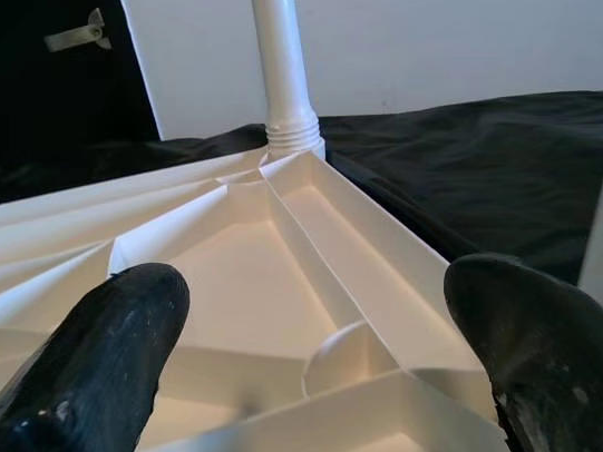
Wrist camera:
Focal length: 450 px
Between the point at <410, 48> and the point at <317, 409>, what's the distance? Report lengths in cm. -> ~84.9 centimeters.
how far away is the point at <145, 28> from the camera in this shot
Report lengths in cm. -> ~79.6 centimeters.
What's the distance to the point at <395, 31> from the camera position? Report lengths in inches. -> ~33.8 inches.
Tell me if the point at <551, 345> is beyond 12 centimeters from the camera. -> No.
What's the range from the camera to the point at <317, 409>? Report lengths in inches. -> ~5.6 inches.
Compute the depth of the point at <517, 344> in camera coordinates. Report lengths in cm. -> ~7.7 centimeters.
